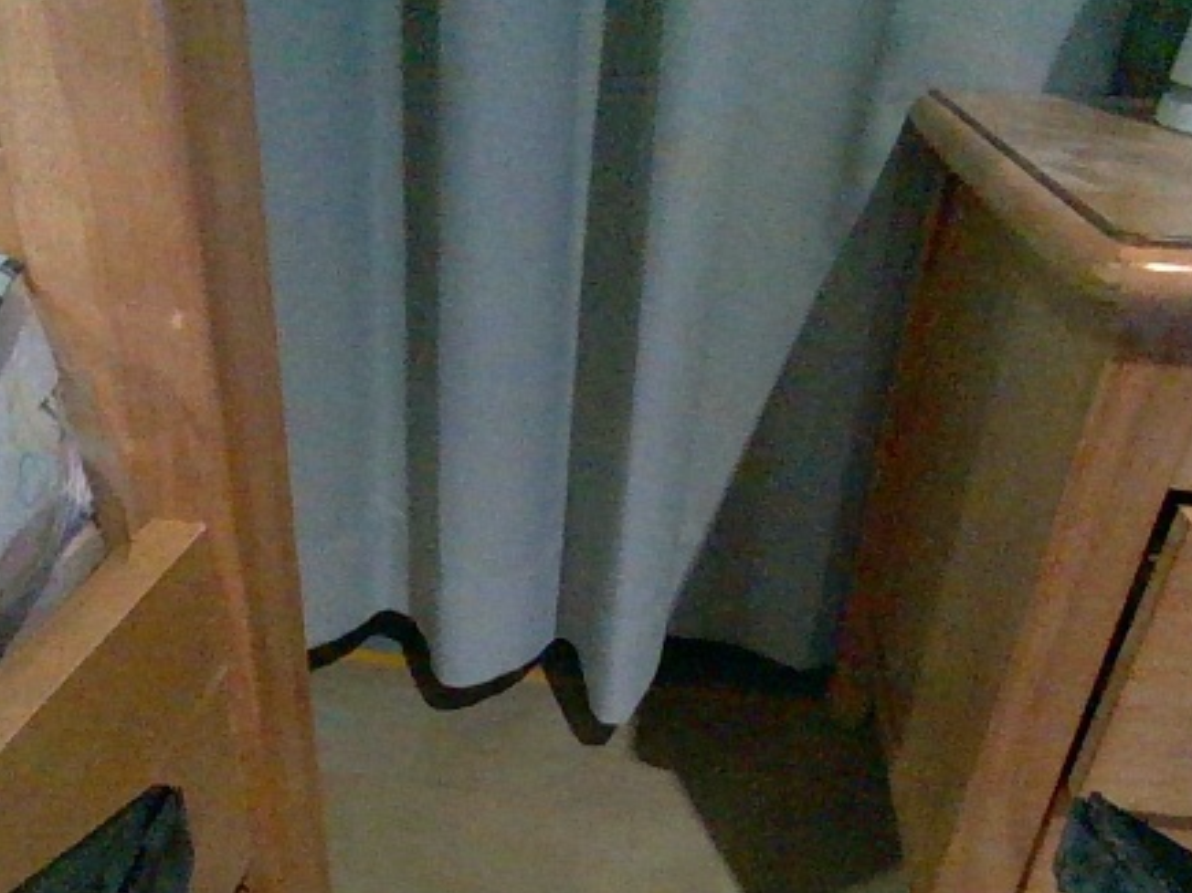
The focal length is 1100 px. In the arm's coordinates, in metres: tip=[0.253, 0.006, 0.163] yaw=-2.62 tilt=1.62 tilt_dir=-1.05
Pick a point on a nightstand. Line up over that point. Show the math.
Nightstand: at (1072, 204)
Spot straight below the gripper: below the image
Error right in the image ≈ 0.193 m
Error up in the image ≈ 0.339 m
Image right, in the arm's axes = (cos(yaw), sin(yaw)) = (cos(-2.62), sin(-2.62)) = (-0.867, -0.498)
Image up, in the arm's axes = (-sin(yaw), cos(yaw)) = (0.498, -0.867)
Move = error right × image right + error up × image up = 0.193 × (-0.867, -0.498) + 0.339 × (0.498, -0.867) = (0.001, -0.390) m
Goal = tip + move = (0.253, 0.006) + (0.001, -0.390) = (0.254, -0.384) m
Length of the move = √(0.001² + (-0.390)²) = 0.390 m
Lined up to begin with (within 0.02 m)? 0.390 ≥ 0.02, so no
